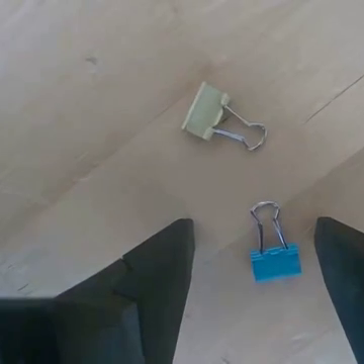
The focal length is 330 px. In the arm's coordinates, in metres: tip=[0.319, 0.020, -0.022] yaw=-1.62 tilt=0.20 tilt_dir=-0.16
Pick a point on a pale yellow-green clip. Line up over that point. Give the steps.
Pale yellow-green clip: at (205, 111)
Where the gripper would land: (251, 239)
Offset right in the image ≈ -0.014 m
Offset up in the image ≈ 0.040 m
Image right, in the arm's axes = (cos(yaw), sin(yaw)) = (cos(-1.62), sin(-1.62)) = (-0.049, -0.999)
Image up, in the arm's axes = (-sin(yaw), cos(yaw)) = (0.999, -0.049)
Move = offset right × image right + offset up × image up = -0.014 × (-0.049, -0.999) + 0.040 × (0.999, -0.049) = (0.041, 0.012) m
Goal = tip + move = (0.319, 0.020) + (0.041, 0.012) = (0.360, 0.032) m
Distance to move = √(0.041² + 0.012²) = 0.043 m
Lined up to begin with (within 0.02 m)? 0.043 ≥ 0.02, so no
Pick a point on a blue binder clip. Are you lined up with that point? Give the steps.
Blue binder clip: at (276, 257)
Where the gripper would land: (251, 239)
Offset right in the image ≈ 0.006 m
Offset up in the image ≈ -0.002 m
Image right, in the arm's axes = (cos(yaw), sin(yaw)) = (cos(-1.62), sin(-1.62)) = (-0.049, -0.999)
Image up, in the arm's axes = (-sin(yaw), cos(yaw)) = (0.999, -0.049)
Move = offset right × image right + offset up × image up = 0.006 × (-0.049, -0.999) + (-0.002) × (0.999, -0.049) = (-0.002, -0.006) m
Goal = tip + move = (0.319, 0.020) + (-0.002, -0.006) = (0.317, 0.014) m
Distance to move = √((-0.002)² + (-0.006)²) = 0.006 m
Lined up (within 0.02 m)? 0.006 < 0.02, so yes
